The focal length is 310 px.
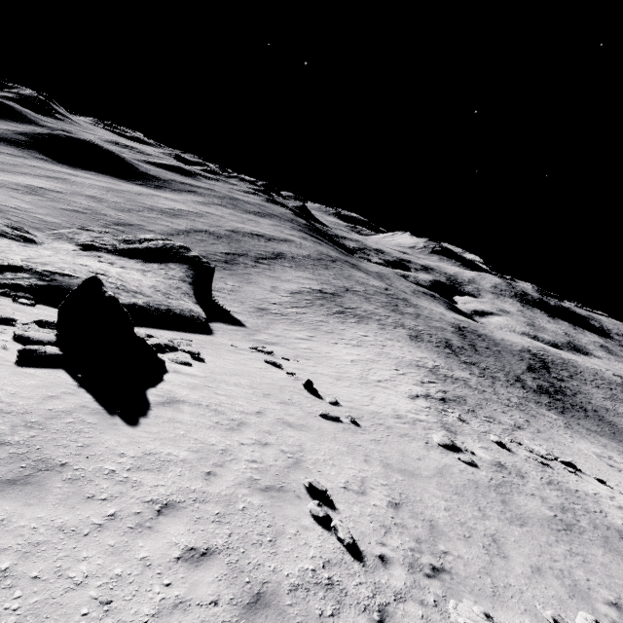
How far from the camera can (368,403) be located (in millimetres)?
18406

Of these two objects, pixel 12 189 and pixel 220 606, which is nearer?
pixel 220 606

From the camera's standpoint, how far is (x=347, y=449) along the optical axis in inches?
441

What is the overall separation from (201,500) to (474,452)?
15442mm

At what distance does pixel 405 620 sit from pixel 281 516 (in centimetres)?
273

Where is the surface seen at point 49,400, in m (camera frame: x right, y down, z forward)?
(-5.96, 2.02, 7.07)

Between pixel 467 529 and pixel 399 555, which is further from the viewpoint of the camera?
pixel 467 529

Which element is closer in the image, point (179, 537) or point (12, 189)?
point (179, 537)

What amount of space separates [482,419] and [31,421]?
2781 cm

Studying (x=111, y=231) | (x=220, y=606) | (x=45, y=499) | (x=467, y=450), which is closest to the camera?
(x=220, y=606)

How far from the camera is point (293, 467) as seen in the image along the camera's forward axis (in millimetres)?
8633

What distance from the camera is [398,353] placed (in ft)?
122

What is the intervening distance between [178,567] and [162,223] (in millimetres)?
73876

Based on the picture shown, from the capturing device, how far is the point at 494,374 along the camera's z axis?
4750 cm

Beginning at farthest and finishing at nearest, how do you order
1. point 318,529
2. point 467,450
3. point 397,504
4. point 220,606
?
1. point 467,450
2. point 397,504
3. point 318,529
4. point 220,606

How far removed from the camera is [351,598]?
5320 mm

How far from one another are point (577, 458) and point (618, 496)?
7218mm

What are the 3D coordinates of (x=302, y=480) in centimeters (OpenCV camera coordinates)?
(-24, 434, 801)

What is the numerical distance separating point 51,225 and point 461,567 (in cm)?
5614

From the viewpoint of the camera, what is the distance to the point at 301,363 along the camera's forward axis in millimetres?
23922

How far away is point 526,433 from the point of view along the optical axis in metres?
25.8

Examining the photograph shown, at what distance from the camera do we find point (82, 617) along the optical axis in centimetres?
356

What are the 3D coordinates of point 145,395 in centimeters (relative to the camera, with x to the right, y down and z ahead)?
(-487, 247, 914)
